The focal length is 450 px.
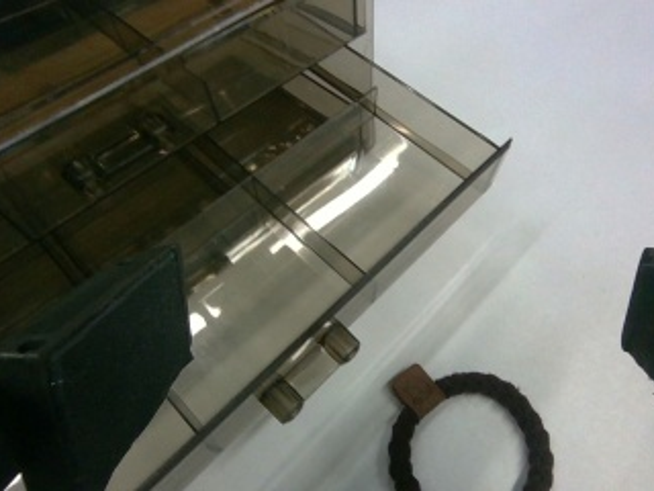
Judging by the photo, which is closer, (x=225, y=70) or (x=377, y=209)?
(x=225, y=70)

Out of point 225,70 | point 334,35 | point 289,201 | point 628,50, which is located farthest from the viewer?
point 628,50

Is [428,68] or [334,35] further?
[428,68]

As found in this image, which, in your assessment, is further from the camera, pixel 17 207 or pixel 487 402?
pixel 487 402

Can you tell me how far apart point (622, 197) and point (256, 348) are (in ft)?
0.65

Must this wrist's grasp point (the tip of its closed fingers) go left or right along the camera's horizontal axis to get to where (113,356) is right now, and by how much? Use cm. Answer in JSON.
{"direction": "left", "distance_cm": 5.1}

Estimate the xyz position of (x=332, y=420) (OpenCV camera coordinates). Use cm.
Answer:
(0.2, 6.9, 17.6)

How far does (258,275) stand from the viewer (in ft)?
0.70

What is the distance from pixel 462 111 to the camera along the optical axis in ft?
0.86

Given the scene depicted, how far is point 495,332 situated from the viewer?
0.19 m

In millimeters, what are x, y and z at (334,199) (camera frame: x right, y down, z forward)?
(4, -24, 234)

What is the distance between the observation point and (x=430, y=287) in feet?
0.66

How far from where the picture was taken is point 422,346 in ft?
0.62

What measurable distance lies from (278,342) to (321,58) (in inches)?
4.77

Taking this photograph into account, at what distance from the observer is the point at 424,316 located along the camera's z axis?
0.641ft

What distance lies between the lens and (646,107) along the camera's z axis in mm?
252

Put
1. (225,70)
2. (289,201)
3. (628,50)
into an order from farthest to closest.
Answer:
(628,50), (289,201), (225,70)

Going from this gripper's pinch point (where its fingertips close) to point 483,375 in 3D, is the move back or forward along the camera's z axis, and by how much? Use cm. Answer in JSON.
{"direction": "forward", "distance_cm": 6.2}

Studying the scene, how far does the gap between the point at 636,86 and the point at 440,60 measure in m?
0.12

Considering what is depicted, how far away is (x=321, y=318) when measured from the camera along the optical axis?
0.14 m

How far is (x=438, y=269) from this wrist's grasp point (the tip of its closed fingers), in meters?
0.10

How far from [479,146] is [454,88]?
115 millimetres

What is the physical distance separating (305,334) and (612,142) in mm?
217

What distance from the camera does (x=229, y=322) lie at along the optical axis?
20.3 centimetres

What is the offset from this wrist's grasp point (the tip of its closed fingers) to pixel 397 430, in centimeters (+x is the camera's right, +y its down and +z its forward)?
(0.8, 6.2, 5.3)

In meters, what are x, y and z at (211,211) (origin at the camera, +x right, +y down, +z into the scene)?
(-0.048, -0.014, 0.191)

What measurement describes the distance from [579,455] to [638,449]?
0.02 meters
